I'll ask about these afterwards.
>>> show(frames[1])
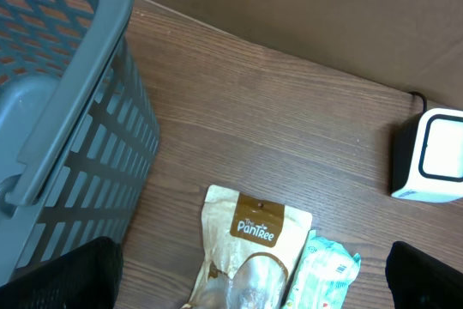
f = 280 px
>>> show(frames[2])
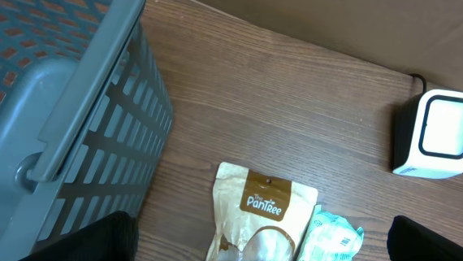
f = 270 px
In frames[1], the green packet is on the right.
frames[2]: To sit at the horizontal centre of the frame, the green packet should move left.
